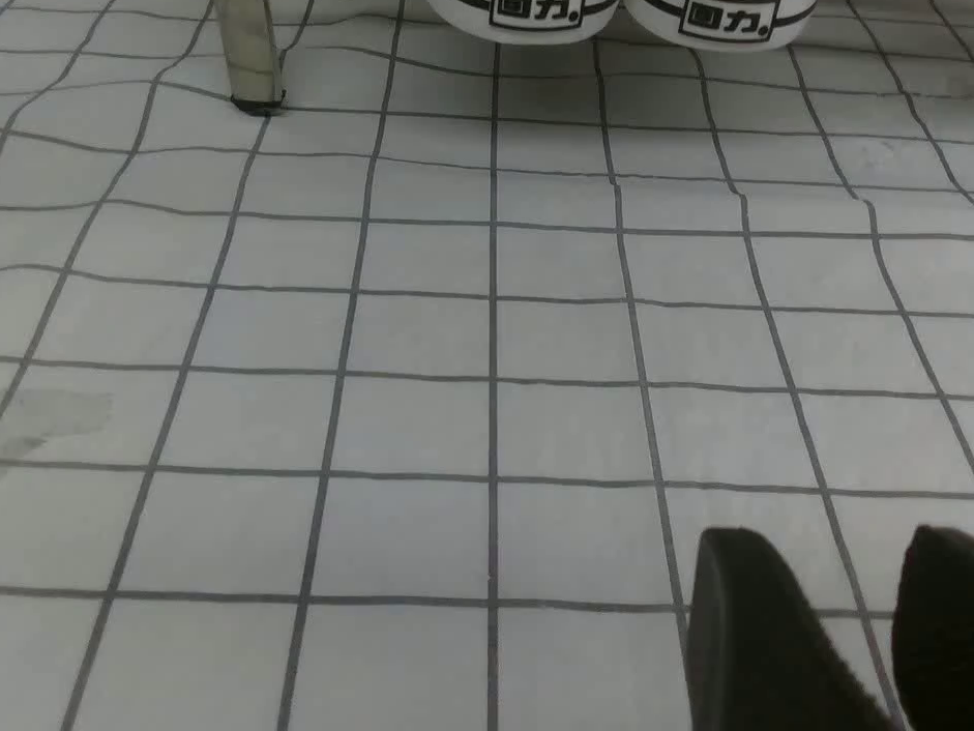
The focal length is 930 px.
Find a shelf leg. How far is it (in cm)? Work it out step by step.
Pixel: (254, 59)
Edge pixels: (224, 54), (275, 45)
Span in the image = sqrt((275 - 224)**2 + (54 - 45)**2) = 52 px
Real span ~ 2.2 cm
Depth = focal length * real span / span in the image = 930 * 2.2 / 52 = 39.3 cm
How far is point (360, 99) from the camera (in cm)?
44.0
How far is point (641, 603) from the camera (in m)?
0.256
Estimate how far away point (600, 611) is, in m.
0.254
